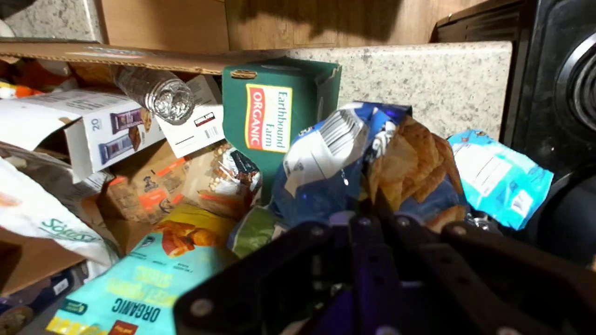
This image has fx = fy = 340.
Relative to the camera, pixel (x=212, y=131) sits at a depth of 592 mm.
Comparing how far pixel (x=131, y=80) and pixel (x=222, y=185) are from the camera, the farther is pixel (x=222, y=185).
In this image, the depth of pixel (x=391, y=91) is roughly 619 mm.
